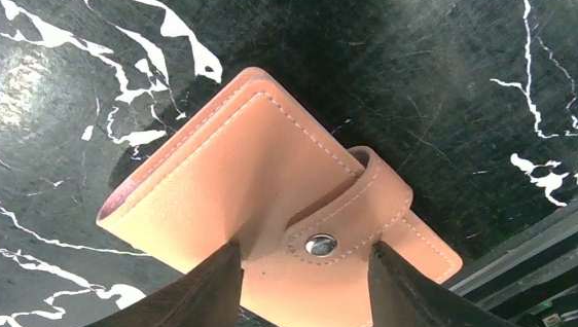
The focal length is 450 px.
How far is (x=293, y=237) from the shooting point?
5.50 inches

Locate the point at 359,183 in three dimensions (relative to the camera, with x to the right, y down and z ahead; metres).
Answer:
(0.021, 0.006, 0.130)

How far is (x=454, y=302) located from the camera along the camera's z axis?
0.294 feet

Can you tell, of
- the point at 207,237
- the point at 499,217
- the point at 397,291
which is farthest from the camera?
the point at 499,217

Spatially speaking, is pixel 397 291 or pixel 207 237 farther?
pixel 207 237

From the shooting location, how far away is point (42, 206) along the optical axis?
158 mm

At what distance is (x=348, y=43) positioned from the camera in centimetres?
12.3

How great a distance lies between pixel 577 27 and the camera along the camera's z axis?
0.12 m

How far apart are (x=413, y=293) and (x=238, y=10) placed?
0.08 metres

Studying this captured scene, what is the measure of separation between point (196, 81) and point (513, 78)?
0.302 ft

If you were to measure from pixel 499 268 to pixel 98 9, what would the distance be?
0.18 m

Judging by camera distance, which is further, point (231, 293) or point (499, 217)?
point (499, 217)

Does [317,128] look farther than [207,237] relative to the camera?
No

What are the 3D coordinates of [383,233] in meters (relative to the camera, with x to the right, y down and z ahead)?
(0.030, 0.023, 0.140)

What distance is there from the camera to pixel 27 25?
0.392ft

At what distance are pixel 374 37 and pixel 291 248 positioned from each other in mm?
69

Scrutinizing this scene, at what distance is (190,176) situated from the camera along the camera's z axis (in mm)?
129

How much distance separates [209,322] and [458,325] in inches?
2.08

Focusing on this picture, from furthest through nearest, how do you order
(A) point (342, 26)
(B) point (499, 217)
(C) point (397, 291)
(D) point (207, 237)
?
(B) point (499, 217)
(D) point (207, 237)
(A) point (342, 26)
(C) point (397, 291)

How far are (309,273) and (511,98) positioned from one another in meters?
0.09

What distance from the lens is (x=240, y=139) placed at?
0.12 m

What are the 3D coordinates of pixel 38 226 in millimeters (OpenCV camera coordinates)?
(-91, 23, 164)

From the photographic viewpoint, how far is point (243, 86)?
0.12 metres
